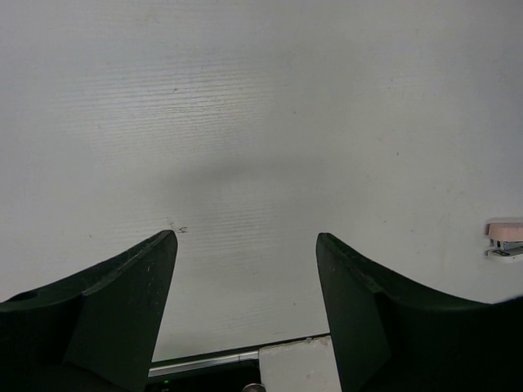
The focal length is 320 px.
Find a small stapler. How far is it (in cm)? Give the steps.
Location: (505, 236)
Opposite edges: (505, 223), (505, 262)
Span in pixels = 262 - 223 = 39 px
Actual span ≈ 4.3 cm
Depth = focal length * actual span / span in pixels = 320 * 4.3 / 39 = 35.3 cm
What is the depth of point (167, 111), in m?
0.287
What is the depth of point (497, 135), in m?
0.346
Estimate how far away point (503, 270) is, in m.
0.378
